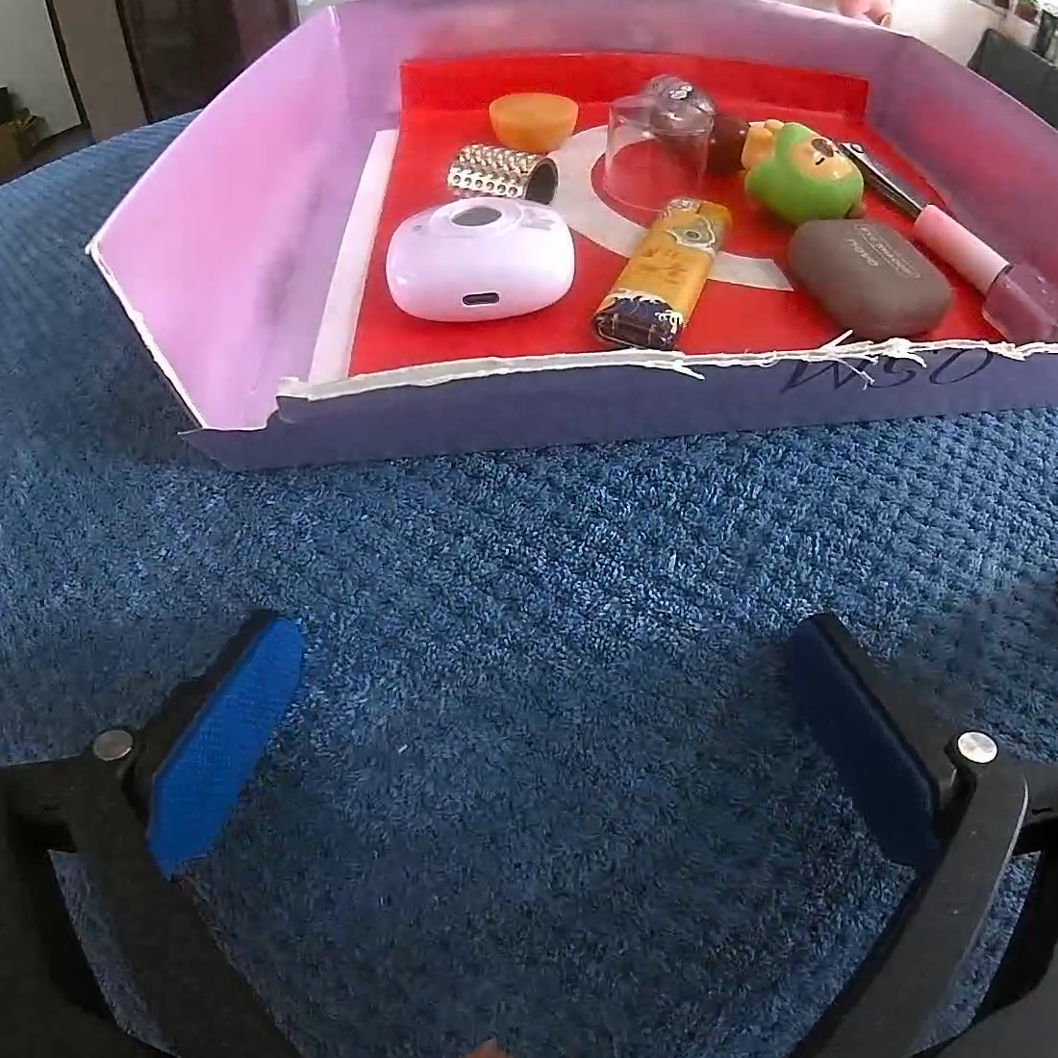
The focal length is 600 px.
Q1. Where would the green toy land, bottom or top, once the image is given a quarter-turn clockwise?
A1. bottom

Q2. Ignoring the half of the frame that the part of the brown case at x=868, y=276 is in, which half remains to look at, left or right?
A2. left

